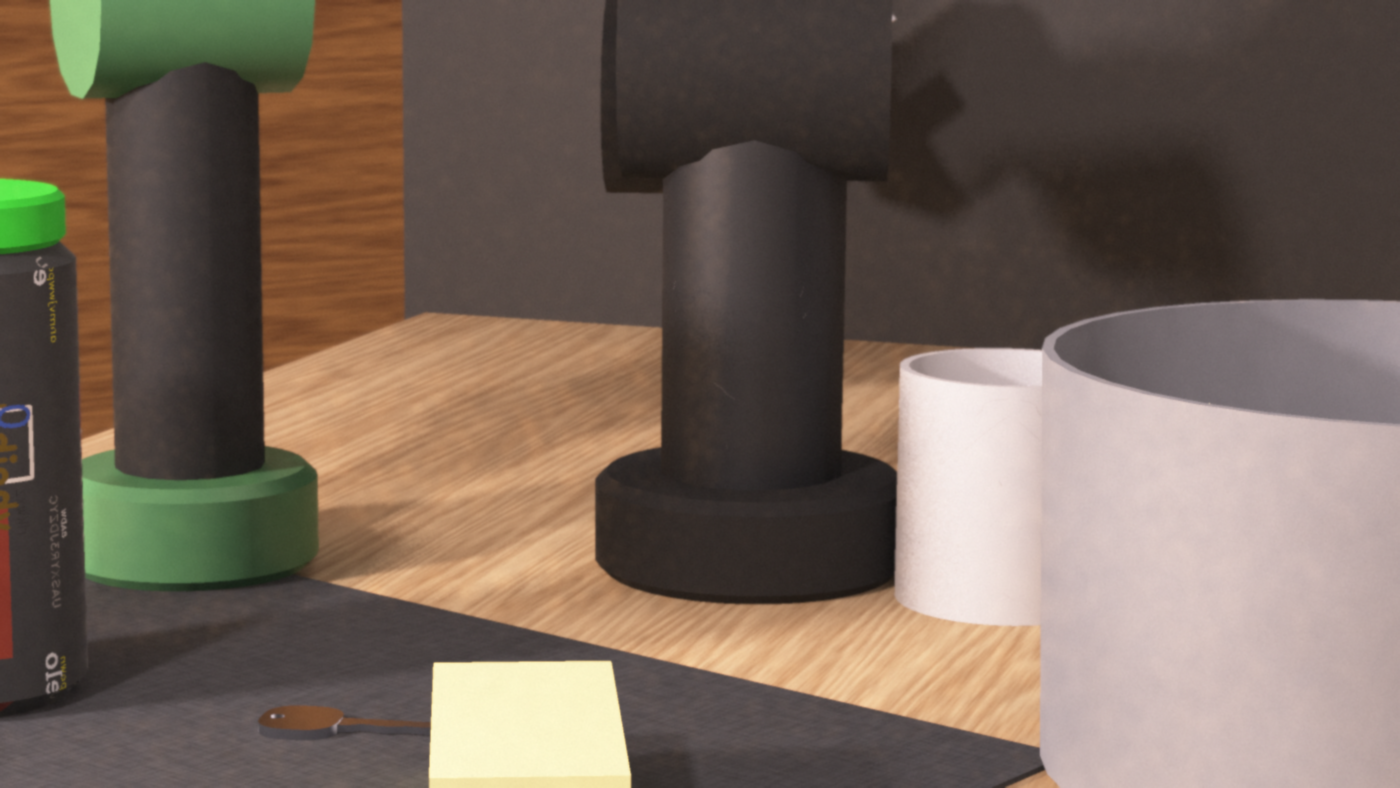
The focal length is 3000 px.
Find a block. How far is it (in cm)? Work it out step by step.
Position in the image: (526, 726)
Endpoints: (431, 724), (621, 724)
Apparent size = 621 - 431 = 190 px
Real size ≈ 4.8 cm
Depth = focal length × real size / apparent size = 3000 × 4.8 / 190 = 75.8 cm
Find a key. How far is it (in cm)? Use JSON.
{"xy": [327, 723], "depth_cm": 84.8}
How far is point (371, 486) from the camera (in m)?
1.17
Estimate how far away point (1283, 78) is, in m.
1.43
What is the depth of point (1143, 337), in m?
0.88
